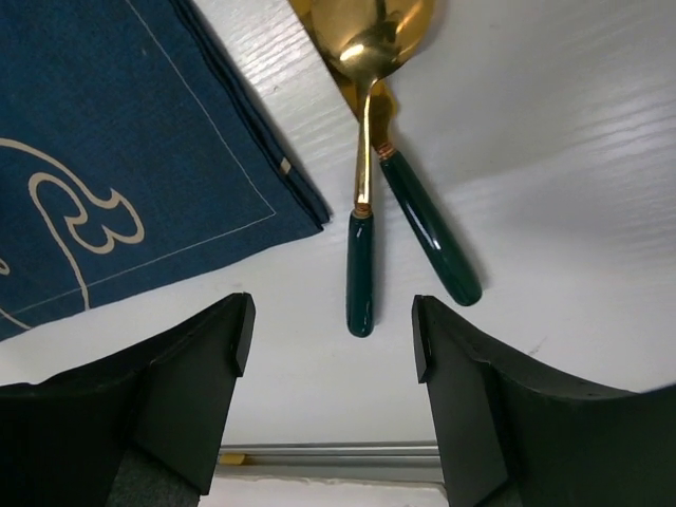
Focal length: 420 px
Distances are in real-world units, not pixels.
spatial distance the point at column 216, row 290 to the point at column 508, row 393	22 cm
the point at column 230, row 208–the point at column 200, row 210 distance	2 cm
depth to the point at column 200, row 210	21 cm
the point at column 464, row 321 camera depth	12 cm
